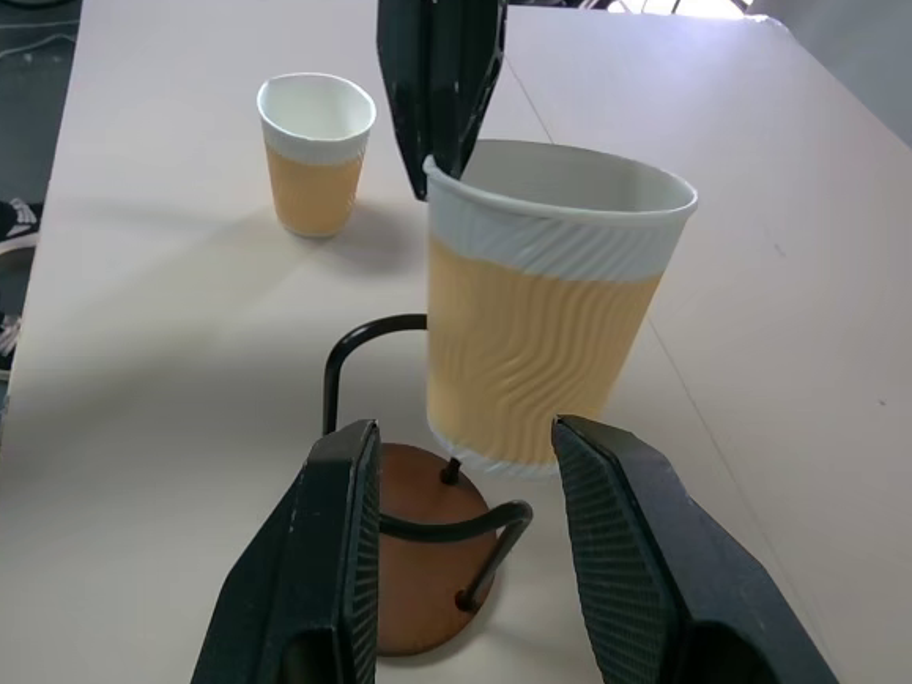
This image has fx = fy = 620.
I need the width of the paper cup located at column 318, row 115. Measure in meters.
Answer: Best guess: 0.061 m.
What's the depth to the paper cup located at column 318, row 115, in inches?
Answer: It's about 16.0 in away.
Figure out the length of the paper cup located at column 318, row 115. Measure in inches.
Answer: I'd put the paper cup located at column 318, row 115 at 3.9 in.
